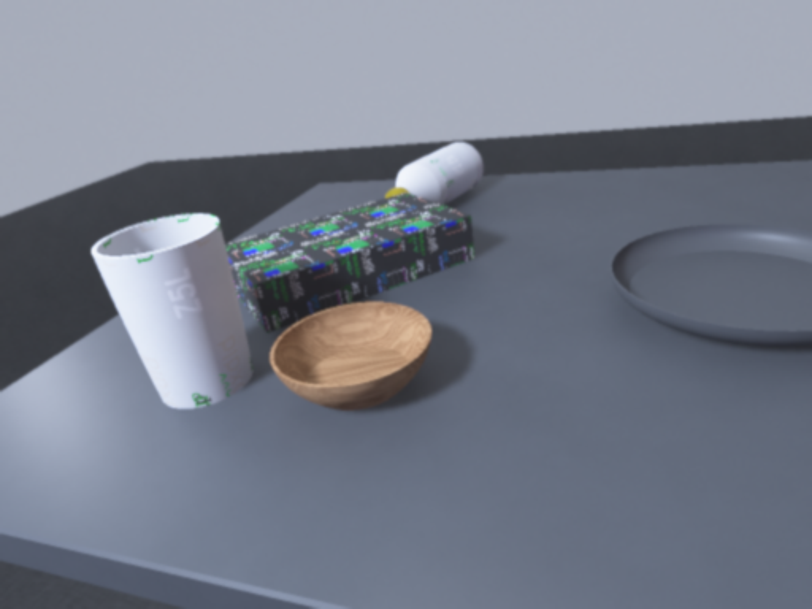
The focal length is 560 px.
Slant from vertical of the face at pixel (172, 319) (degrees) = 3
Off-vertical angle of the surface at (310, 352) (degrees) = 37
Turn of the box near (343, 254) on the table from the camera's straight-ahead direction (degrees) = 64
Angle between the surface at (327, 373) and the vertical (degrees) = 90
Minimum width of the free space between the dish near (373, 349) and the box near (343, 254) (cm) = 6.2
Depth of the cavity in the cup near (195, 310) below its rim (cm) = 10.9
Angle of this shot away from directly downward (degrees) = 63
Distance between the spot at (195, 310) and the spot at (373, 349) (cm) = 12.6
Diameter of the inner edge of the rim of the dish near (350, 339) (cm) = 10.3
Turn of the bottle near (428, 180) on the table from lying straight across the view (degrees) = 56
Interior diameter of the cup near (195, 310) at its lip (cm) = 7.4
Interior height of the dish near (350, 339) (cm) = 2.8
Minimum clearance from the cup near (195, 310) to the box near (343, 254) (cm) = 3.3
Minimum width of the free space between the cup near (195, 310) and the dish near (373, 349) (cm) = 2.8
